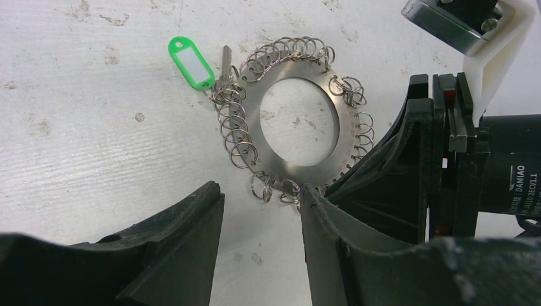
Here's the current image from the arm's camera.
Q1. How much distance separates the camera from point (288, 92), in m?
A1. 0.263m

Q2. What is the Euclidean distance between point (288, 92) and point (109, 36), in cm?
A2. 15.2cm

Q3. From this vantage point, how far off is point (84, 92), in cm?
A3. 19.2cm

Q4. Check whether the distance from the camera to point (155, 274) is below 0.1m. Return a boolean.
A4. True

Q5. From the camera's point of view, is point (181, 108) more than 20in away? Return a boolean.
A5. False

